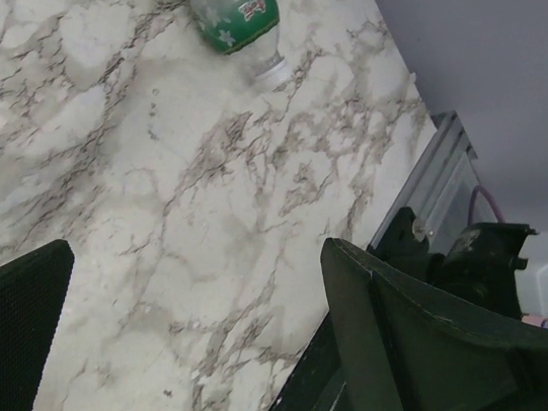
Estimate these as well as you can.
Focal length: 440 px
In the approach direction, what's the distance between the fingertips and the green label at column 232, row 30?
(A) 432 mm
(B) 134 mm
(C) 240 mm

(C)

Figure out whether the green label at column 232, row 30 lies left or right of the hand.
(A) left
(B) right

(B)

